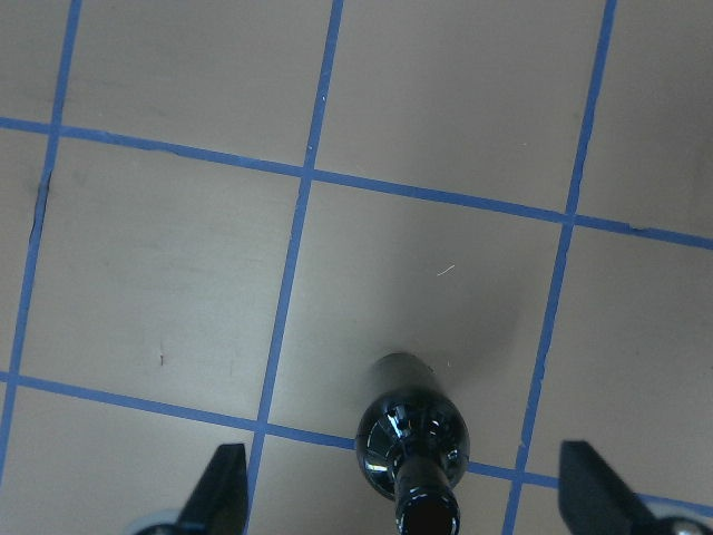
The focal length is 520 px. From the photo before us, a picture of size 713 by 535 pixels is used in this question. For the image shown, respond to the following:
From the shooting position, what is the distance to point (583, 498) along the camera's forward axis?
0.429 feet

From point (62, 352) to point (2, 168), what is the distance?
0.189 metres

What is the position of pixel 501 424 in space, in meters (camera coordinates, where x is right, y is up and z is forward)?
(0.134, -0.150, 0.491)

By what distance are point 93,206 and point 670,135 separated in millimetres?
550

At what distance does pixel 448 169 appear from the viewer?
485mm

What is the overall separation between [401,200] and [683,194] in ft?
0.860

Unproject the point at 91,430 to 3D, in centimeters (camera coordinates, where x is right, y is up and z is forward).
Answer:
(-26.4, -16.1, 50.5)

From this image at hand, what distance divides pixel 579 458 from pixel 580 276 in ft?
1.256

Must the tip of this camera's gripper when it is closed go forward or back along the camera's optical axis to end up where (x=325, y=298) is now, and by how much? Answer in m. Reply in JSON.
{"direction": "forward", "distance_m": 0.333}

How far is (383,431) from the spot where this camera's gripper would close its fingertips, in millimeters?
186

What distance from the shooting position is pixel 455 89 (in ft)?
1.582

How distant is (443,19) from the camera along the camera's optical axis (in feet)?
1.576

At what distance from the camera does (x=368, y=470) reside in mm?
345

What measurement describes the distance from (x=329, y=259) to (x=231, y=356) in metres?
0.134

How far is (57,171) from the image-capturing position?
49.8cm

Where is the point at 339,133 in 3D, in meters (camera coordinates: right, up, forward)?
(-0.021, 0.126, 0.487)

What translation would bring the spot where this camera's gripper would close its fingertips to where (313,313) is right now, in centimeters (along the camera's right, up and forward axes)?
(-5.7, 1.3, 33.3)

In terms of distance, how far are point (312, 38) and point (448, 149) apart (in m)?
0.166

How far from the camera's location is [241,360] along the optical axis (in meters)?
0.498

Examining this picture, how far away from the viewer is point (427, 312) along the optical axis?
490 millimetres

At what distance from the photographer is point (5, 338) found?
50.5cm

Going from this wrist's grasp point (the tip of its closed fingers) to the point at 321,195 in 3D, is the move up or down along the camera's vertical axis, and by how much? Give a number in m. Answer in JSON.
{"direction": "up", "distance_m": 0.126}
